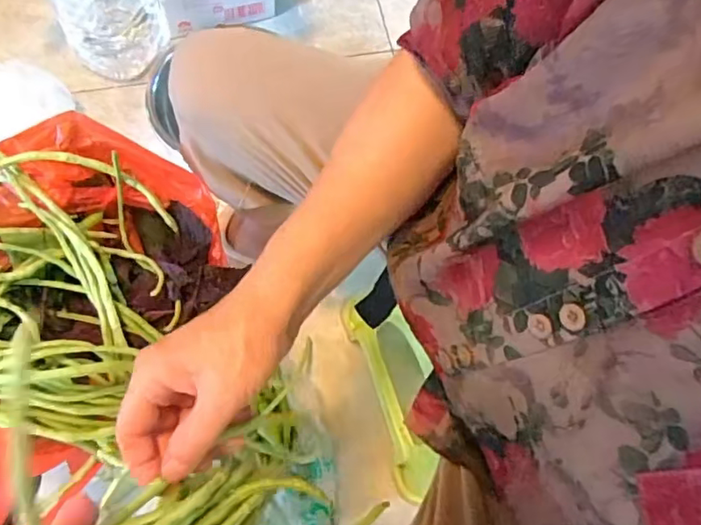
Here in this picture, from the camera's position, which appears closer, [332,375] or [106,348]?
[106,348]

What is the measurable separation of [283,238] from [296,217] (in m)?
0.016

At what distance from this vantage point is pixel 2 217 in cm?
53.1

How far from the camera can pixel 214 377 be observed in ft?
1.005

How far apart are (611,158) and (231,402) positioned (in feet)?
0.717

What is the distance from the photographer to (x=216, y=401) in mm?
307

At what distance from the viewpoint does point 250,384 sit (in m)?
0.307

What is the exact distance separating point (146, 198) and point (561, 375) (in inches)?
17.93

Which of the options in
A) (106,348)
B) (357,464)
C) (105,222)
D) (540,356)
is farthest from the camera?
(357,464)

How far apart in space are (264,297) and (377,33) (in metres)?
0.851

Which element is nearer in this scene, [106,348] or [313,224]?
[313,224]

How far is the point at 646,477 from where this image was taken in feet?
0.836

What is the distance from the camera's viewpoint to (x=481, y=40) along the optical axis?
0.307 metres

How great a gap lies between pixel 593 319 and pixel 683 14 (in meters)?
0.128

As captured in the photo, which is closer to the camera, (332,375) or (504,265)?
(504,265)

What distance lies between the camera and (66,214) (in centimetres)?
53.9

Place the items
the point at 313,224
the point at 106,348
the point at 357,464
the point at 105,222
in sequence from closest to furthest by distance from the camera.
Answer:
the point at 313,224 → the point at 106,348 → the point at 105,222 → the point at 357,464

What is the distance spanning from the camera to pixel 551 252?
0.895ft

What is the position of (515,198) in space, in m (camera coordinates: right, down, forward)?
(0.070, -0.028, 0.251)

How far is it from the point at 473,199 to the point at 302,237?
0.100 m

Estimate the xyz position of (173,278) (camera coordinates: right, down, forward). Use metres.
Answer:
(-0.180, 0.016, 0.551)

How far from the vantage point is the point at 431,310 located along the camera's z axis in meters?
0.360

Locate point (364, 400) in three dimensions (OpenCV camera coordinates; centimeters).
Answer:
(1.6, 20.2, 84.1)
